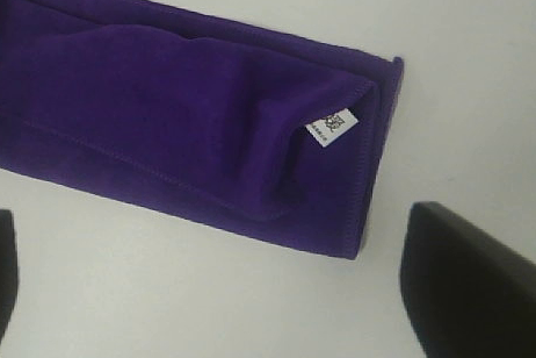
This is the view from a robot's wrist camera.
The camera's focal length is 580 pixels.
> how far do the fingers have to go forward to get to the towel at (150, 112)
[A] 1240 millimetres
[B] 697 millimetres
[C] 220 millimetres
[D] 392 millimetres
[C]
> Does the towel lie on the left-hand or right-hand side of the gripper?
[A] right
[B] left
[B]
